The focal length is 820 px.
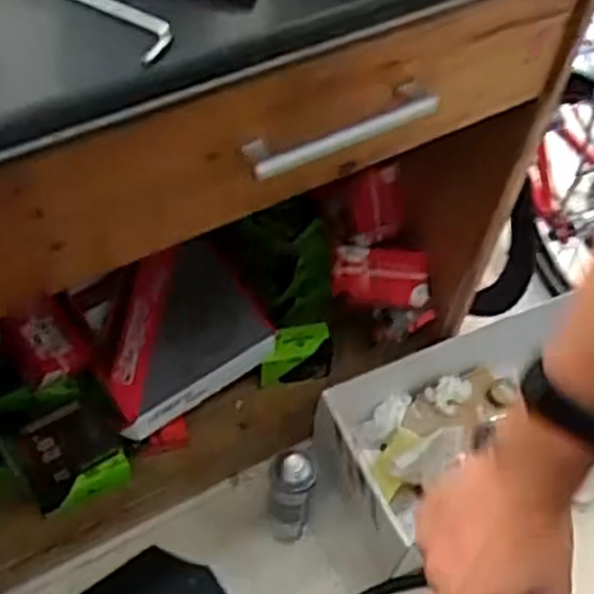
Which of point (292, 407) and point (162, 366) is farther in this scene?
point (292, 407)

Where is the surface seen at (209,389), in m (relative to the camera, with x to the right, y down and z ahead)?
(-0.125, 0.133, 1.172)

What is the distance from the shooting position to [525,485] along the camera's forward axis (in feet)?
1.48

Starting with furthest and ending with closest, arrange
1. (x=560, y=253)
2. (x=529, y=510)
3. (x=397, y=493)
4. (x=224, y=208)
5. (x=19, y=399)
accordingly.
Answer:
(x=560, y=253), (x=397, y=493), (x=19, y=399), (x=224, y=208), (x=529, y=510)

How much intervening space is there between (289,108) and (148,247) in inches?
6.79

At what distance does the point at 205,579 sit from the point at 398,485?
13.18 inches

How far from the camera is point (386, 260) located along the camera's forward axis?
124.5cm

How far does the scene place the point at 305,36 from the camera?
0.62m

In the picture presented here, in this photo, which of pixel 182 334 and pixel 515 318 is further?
pixel 515 318

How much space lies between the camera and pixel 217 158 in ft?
2.28

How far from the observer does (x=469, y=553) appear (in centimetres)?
46.0

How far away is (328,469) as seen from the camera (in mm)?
1325

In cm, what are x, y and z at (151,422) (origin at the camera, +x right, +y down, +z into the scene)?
(-20.3, 17.5, 113.9)

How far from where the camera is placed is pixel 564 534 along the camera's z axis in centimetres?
45.4

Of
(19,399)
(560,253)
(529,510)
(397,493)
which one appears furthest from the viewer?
(560,253)

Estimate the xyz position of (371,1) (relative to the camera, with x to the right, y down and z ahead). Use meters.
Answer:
(0.056, -0.220, 0.634)

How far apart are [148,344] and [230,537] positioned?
13.42 inches

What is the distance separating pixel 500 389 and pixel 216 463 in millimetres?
493

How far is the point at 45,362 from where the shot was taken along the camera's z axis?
1.12 meters

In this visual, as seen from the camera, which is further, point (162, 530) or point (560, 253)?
point (560, 253)

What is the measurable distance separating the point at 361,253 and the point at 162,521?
20.29 inches

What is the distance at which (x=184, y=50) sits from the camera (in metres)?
0.57

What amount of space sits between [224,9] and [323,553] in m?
0.92
